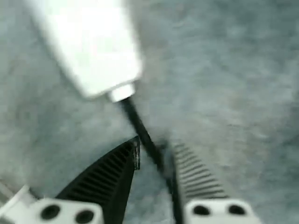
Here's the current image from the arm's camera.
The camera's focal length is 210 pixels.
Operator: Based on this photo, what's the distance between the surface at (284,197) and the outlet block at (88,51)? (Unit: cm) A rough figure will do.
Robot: 13 cm.
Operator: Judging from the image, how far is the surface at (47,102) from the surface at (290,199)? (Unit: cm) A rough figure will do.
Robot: 14 cm.
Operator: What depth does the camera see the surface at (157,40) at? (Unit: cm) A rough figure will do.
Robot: 9 cm.
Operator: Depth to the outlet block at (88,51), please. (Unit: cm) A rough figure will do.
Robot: 10 cm.
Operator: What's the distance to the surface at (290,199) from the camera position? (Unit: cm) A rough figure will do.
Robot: 12 cm.
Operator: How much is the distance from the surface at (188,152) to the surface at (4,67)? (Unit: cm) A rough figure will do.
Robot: 10 cm.
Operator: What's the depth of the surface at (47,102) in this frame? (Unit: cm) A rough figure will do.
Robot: 11 cm.
